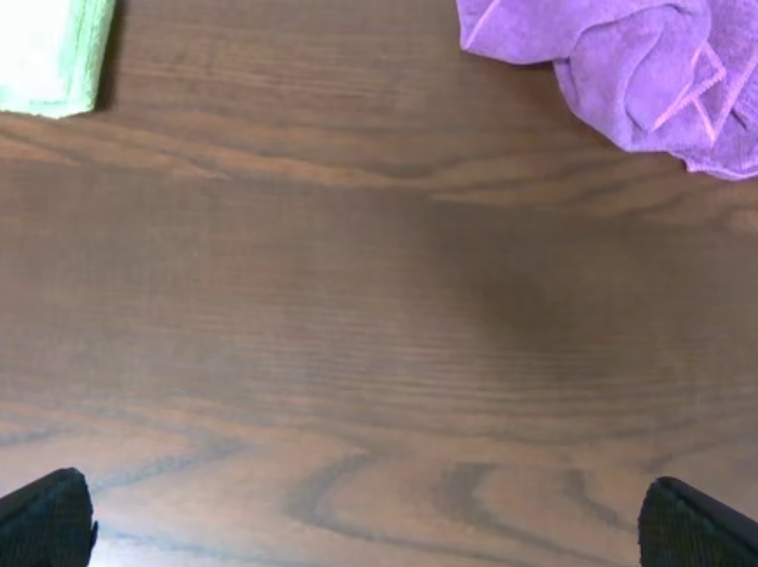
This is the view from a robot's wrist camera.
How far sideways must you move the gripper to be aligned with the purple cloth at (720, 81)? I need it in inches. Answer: It comes to 10.0 in to the right.
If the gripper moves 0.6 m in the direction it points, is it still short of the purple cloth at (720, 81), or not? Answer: no
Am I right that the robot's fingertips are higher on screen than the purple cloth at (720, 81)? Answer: No.
